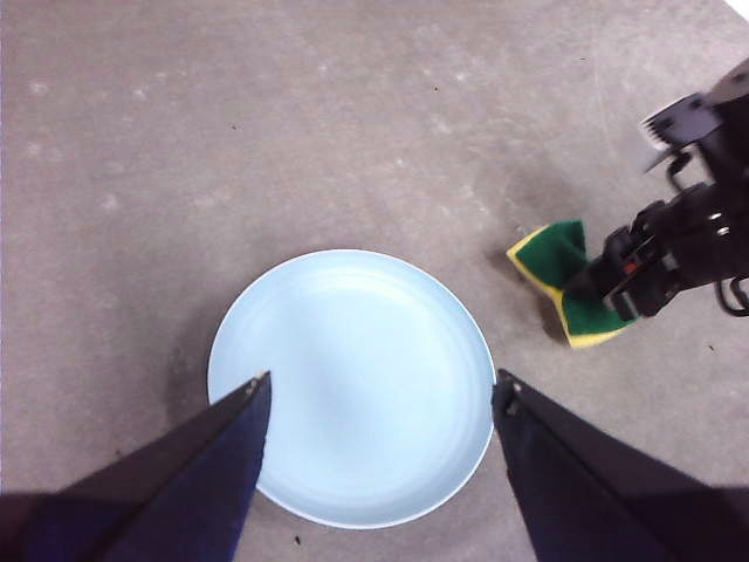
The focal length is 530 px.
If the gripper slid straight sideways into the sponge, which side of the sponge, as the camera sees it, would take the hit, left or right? left
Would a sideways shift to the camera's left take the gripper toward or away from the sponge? away from
